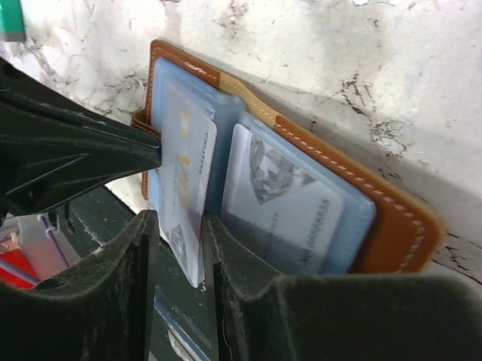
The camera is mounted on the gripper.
If the robot was trying to centre the card holder seen at (x=407, y=233), did its aim overshoot to the right?
Answer:
no
Suppose you trimmed away the right half of the picture. Would most of the card holder seen at (x=407, y=233) remain?
Answer:
no
